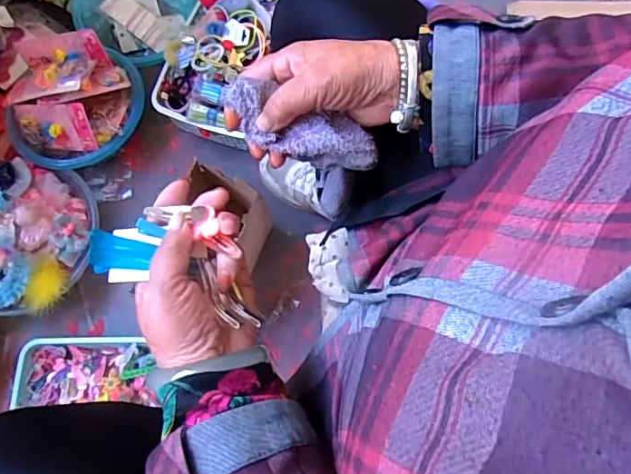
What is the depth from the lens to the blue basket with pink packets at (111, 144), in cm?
82.8
